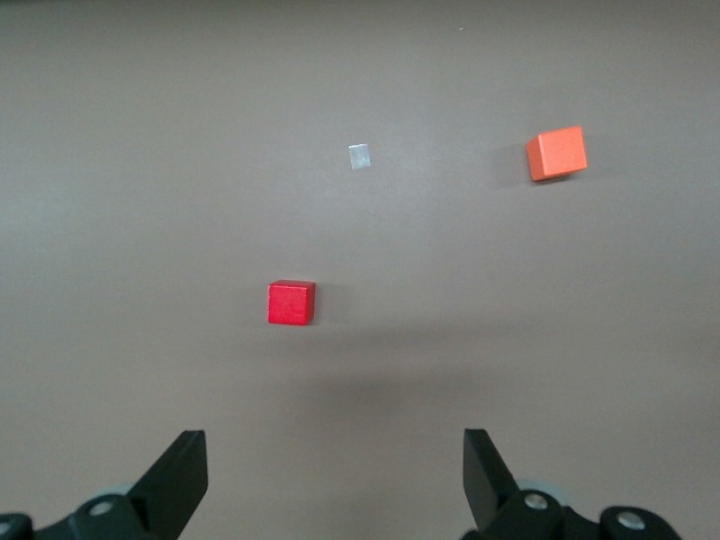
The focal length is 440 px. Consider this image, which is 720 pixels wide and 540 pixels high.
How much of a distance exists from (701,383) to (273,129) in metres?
0.641

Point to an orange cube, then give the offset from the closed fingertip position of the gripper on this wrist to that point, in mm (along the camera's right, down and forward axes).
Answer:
(556, 153), offset (236, -204, 343)

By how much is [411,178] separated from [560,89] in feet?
0.700

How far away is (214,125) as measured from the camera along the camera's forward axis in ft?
1.866

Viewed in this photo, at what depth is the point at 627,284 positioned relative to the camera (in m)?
0.552

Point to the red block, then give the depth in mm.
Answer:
[290, 302], 530 mm

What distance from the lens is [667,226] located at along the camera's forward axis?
542 millimetres

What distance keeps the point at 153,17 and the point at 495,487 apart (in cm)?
67.0

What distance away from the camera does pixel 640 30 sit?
1.720 feet

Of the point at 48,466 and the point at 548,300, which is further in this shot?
the point at 48,466

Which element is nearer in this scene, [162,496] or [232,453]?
[162,496]

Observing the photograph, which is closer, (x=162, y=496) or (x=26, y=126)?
(x=162, y=496)

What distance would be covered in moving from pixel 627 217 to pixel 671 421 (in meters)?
0.272

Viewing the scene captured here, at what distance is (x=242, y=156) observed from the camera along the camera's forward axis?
1.870ft

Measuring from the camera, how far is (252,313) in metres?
0.588

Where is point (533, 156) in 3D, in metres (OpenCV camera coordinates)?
(0.208, -0.144, 0.531)

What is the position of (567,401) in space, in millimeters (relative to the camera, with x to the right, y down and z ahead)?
(268, 166, 569)

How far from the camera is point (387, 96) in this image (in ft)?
1.808

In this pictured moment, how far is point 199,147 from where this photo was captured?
57.3 cm
